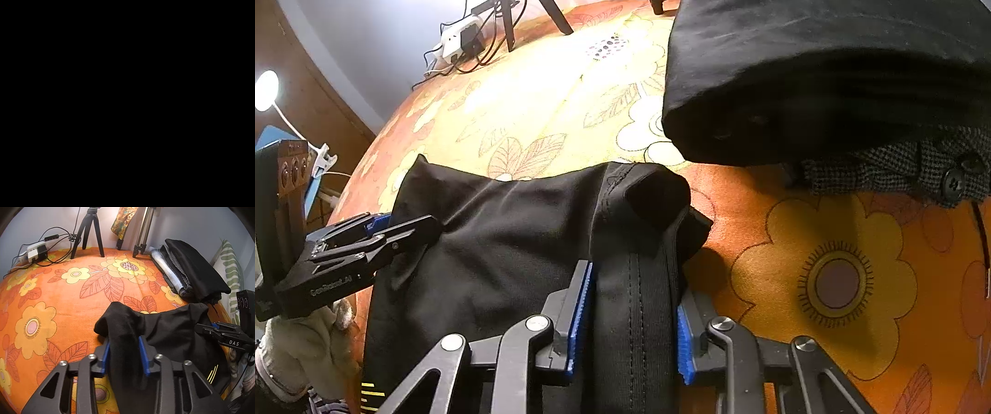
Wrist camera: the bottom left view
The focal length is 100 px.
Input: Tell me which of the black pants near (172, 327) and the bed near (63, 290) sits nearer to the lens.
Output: black pants
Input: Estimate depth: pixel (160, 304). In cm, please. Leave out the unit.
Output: 19.9
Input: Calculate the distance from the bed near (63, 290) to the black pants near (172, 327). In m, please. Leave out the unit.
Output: 0.211
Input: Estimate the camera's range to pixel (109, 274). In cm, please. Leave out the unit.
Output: 22.5
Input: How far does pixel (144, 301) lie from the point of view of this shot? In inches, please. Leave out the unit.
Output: 7.6
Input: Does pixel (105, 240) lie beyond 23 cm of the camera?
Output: yes
